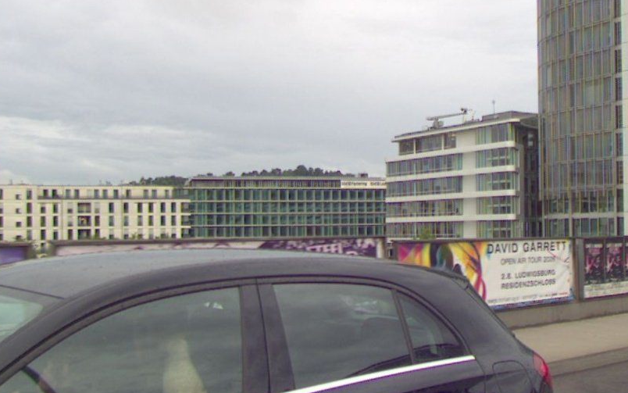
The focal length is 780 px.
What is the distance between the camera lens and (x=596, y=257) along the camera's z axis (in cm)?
1138

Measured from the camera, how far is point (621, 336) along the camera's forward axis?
9.24 meters

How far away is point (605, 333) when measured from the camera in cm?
942

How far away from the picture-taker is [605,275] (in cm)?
1161

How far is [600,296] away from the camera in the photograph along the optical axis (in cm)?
1155
